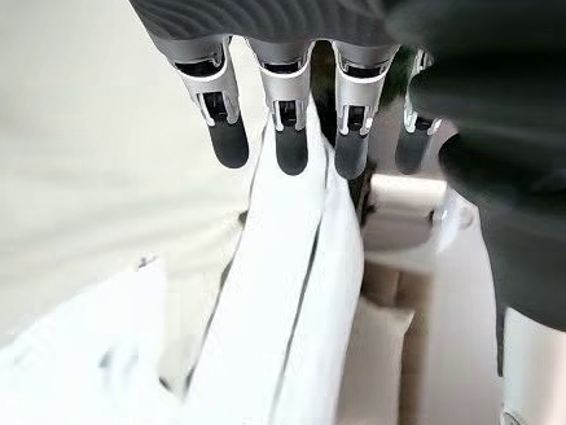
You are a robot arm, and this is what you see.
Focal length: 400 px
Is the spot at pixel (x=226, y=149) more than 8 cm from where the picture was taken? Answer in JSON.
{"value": true}
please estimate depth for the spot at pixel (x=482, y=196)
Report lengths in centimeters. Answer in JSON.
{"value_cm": 6.2}
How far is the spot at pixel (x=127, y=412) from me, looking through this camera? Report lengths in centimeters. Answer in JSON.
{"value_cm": 42.5}
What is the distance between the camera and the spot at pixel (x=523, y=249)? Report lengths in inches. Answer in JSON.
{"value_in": 2.3}
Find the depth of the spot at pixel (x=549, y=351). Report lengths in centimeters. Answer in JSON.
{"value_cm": 6.3}
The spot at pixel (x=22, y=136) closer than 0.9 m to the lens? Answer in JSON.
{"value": true}
